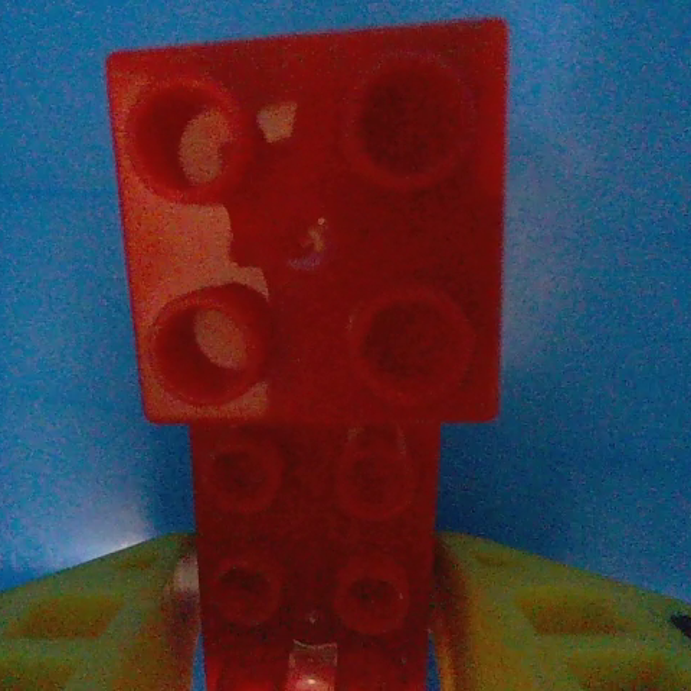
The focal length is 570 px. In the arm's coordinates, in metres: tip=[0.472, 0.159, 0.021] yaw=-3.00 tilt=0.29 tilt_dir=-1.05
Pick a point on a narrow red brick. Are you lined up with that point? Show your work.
Narrow red brick: at (317, 547)
Where the gripper would land: (312, 560)
Gap right in the picture ≈ 0.003 m
Gap up in the picture ≈ 0.014 m
Picture right, in the arm's axes = (cos(yaw), sin(yaw)) = (cos(-3.00), sin(-3.00)) = (-0.990, -0.141)
Picture up, in the arm's axes = (-sin(yaw), cos(yaw)) = (0.141, -0.990)
Move = gap right × picture right + gap up × picture up = 0.003 × (-0.990, -0.141) + 0.014 × (0.141, -0.990) = (-0.001, -0.014) m
New position = tip + move = (0.472, 0.159) + (-0.001, -0.014) = (0.471, 0.145) m
Distance to move = √((-0.001)² + (-0.014)²) = 0.014 m
Lined up (within 0.02 m)? 0.014 < 0.02, so yes
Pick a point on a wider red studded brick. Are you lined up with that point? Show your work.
Wider red studded brick: at (310, 232)
Where the gripper would land: (312, 560)
Gap right in the picture ≈ 0.004 m
Gap up in the picture ≈ 0.052 m
Picture right, in the arm's axes = (cos(yaw), sin(yaw)) = (cos(-3.00), sin(-3.00)) = (-0.990, -0.141)
Picture up, in the arm's axes = (-sin(yaw), cos(yaw)) = (0.141, -0.990)
Move = gap right × picture right + gap up × picture up = 0.004 × (-0.990, -0.141) + 0.052 × (0.141, -0.990) = (0.003, -0.052) m
New position = tip + move = (0.472, 0.159) + (0.003, -0.052) = (0.475, 0.107) m
Distance to move = √(0.003² + (-0.052)²) = 0.052 m
Lined up (within 0.02 m)? 0.052 ≥ 0.02, so no
